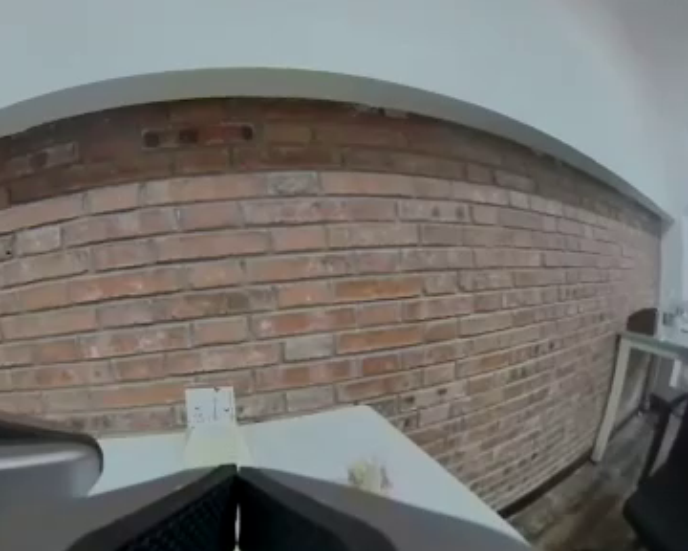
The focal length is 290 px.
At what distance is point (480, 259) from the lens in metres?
0.815

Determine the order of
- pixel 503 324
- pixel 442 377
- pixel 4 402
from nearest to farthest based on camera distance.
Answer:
pixel 4 402
pixel 442 377
pixel 503 324

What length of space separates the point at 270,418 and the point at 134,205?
0.528 m

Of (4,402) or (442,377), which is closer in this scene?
(4,402)

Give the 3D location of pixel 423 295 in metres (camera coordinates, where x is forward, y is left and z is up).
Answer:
(0.728, -0.193, -0.045)

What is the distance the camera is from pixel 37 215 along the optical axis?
14.22 inches

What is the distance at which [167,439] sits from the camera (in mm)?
449

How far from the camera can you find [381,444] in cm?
49.7

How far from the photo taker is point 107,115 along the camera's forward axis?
42.7 centimetres

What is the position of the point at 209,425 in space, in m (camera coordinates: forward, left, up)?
(0.420, 0.225, -0.263)

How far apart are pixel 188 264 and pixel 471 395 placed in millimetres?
833

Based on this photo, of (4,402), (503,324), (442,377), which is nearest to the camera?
(4,402)

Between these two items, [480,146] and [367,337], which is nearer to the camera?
[367,337]

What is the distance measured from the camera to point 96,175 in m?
0.419

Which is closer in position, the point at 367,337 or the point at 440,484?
the point at 440,484

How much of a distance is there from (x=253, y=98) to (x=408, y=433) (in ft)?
2.883

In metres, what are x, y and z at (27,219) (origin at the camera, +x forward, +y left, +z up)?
(0.351, 0.593, 0.150)

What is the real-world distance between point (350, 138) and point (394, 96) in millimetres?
127

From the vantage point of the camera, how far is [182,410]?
48.3 cm

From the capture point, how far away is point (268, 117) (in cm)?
56.9

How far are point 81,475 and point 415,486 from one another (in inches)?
17.95

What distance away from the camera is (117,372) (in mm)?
427

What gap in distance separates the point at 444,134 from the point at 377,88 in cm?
27.7
